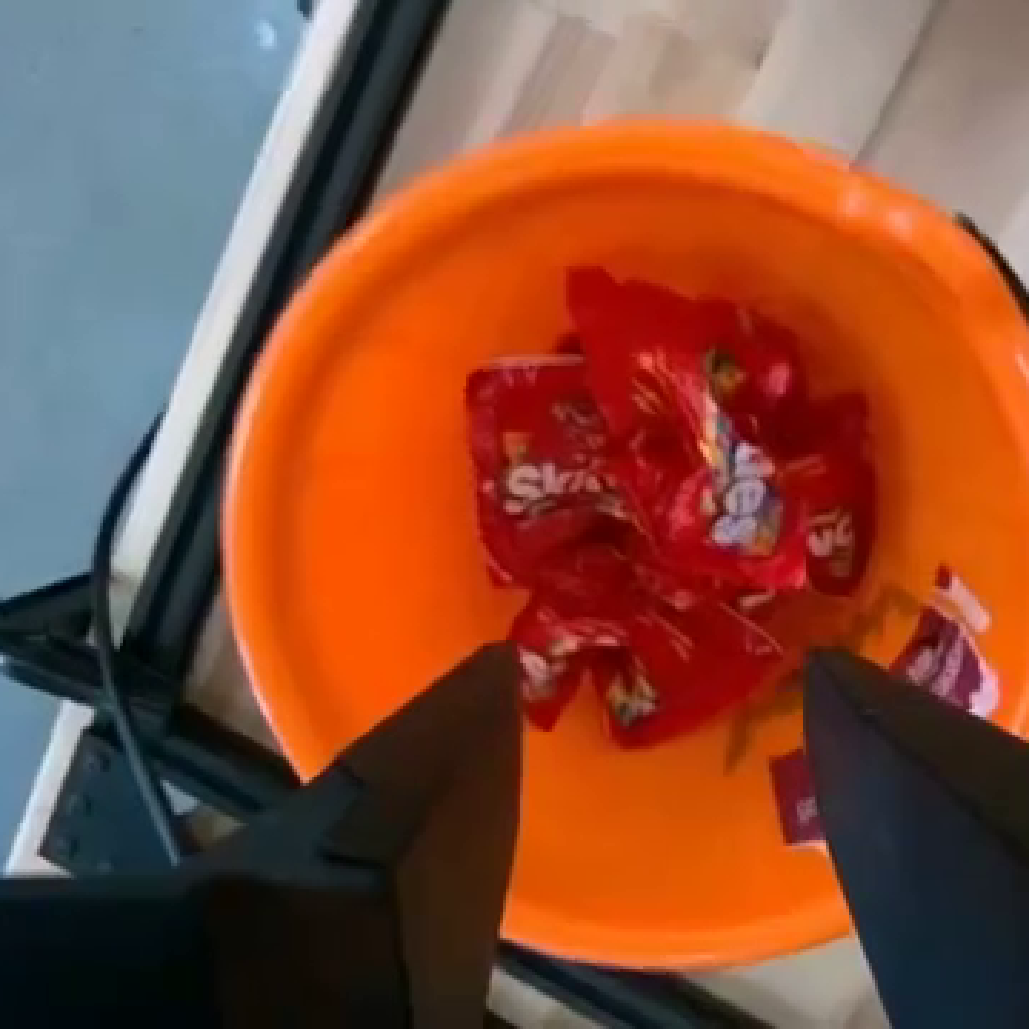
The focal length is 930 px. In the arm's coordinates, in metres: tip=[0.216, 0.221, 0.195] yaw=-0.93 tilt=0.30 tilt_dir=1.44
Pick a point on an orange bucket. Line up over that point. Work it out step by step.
Orange bucket: pixel (661, 881)
Where the gripper would land: (731, 536)
Gap right in the image ≈ -0.012 m
Gap up in the image ≈ -0.073 m
Image right, in the arm's axes = (cos(yaw), sin(yaw)) = (cos(-0.93), sin(-0.93)) = (0.598, -0.802)
Image up, in the arm's axes = (-sin(yaw), cos(yaw)) = (0.802, 0.598)
Move = gap right × image right + gap up × image up = -0.012 × (0.598, -0.802) + (-0.073) × (0.802, 0.598) = (-0.066, -0.034) m
Goal = tip + move = (0.216, 0.221) + (-0.066, -0.034) = (0.150, 0.187) m
Length of the move = √((-0.066)² + (-0.034)²) = 0.074 m
Lined up before moving (within 0.02 m)? 0.074 ≥ 0.02, so no
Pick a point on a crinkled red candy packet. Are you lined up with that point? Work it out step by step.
Crinkled red candy packet: pixel (673, 475)
Where the gripper would land: (731, 536)
Gap right in the image ≈ -0.014 m
Gap up in the image ≈ 0.014 m
Image right, in the arm's axes = (cos(yaw), sin(yaw)) = (cos(-0.93), sin(-0.93)) = (0.598, -0.802)
Image up, in the arm's axes = (-sin(yaw), cos(yaw)) = (0.802, 0.598)
Move = gap right × image right + gap up × image up = -0.014 × (0.598, -0.802) + 0.014 × (0.802, 0.598) = (0.003, 0.020) m
Goal = tip + move = (0.216, 0.221) + (0.003, 0.020) = (0.219, 0.241) m
Length of the move = √(0.003² + 0.020²) = 0.02022 m
Lined up (within 0.02 m)? 0.02022 ≥ 0.02, so no
